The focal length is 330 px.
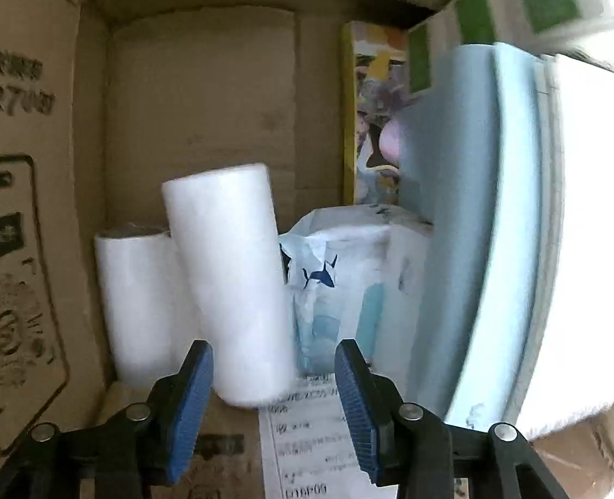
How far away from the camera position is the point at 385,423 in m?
0.071

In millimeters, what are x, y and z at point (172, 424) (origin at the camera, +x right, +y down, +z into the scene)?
(-31, 42, 67)

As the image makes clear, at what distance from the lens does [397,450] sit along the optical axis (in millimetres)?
66

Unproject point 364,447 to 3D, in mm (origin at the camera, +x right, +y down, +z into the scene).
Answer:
(16, 50, 74)

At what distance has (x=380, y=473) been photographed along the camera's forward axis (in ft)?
0.203

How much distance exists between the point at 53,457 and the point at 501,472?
10.0 cm

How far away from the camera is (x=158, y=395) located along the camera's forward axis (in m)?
0.078

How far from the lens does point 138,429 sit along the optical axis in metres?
0.062

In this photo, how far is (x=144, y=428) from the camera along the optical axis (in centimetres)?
6.4

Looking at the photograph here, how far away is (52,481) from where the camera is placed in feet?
0.138

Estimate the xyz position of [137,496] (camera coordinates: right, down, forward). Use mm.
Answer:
(-30, 46, 43)

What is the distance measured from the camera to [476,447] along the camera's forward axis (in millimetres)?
64

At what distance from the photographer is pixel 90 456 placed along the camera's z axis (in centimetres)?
5.5
